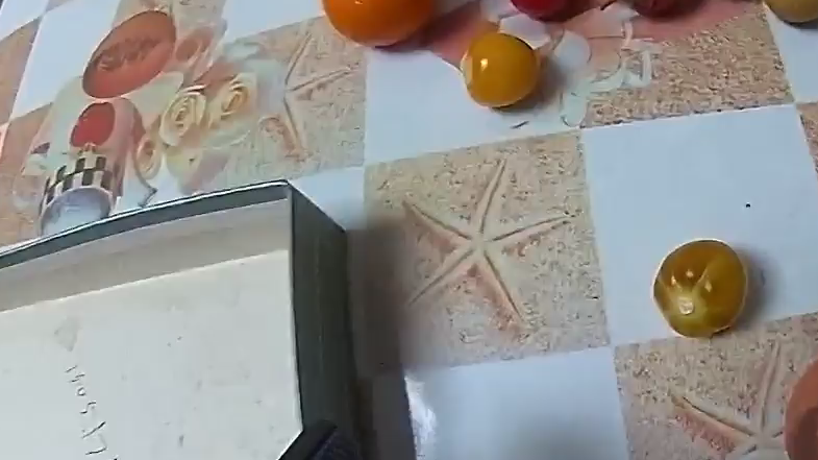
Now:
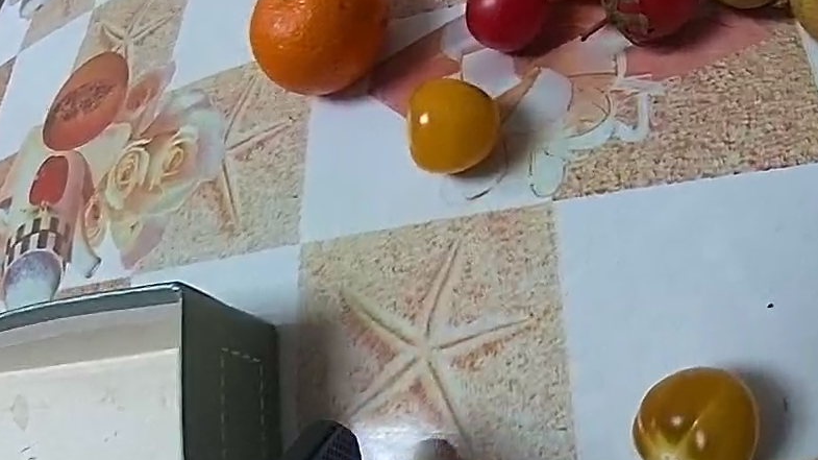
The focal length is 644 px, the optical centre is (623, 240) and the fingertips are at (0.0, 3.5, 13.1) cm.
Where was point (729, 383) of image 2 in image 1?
[726, 250]
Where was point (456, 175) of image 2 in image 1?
[501, 109]
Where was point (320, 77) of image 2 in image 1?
[384, 31]
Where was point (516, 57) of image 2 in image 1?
[546, 22]
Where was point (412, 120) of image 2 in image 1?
[472, 64]
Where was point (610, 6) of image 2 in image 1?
out of view
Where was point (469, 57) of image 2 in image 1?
[506, 21]
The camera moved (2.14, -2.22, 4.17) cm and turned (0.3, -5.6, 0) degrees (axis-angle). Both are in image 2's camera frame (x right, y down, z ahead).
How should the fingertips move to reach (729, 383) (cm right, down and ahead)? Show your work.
Match in image 1: (726, 250)
Lens distortion: small
With the camera's turn undone = (726, 250) rotated by (-0.3, 5.6, 0) degrees = (792, 254)
Parallax in y = 254 - 383 = -129 px
Pixels from centre = 254 - 240 = 14 px
Depth = (focal length · move down - pixels from centre · move ahead) / parallax = (644 · (-2.22) - 14 · 4.17) / (-129) = (-1429.68 - 58.38) / (-129) = -1488.06 / (-129) = 11.5 cm
Right of the camera = (x - centre x) · depth / focal length = (729 - 623) · 11.5 / 644 = 1.9 cm
Down from the camera = (y - centre y) · depth / focal length = (383 - 240) · 11.5 / 644 = 2.6 cm
Offset = (right, down, depth) - fingertips = (1.9, 2.6, 11.5) - (0.0, 3.5, 13.1) = (1.9, -0.9, -1.6) cm
Between the fingers? maybe
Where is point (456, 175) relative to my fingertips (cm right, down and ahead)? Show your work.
Match in image 1: (501, 109)
Lens distortion: small
With the camera's turn undone = (501, 109) rotated by (-0.3, 5.6, 0) degrees = (565, 114)
Parallax in x = 565 - 456 = 109 px
Pixels from centre = 565 - 623 = -58 px
Depth = (focal length · move right - pixels from centre · move ahead) / parallax = (644 · 2.14 - (-58) · 4.17) / 109 = (1378.16 - (-241.86)) / 109 = 1620.02 / 109 = 14.9 cm
Right of the camera = (x - centre x) · depth / focal length = (456 - 623) · 14.9 / 644 = -3.9 cm
Down from the camera = (y - centre y) · depth / focal length = (175 - 240) · 14.9 / 644 = -1.5 cm
Offset = (right, down, depth) - fingertips = (-3.9, -1.5, 14.9) - (0.0, 3.5, 13.1) = (-3.9, -5.0, 1.8) cm
Between the fingers? no
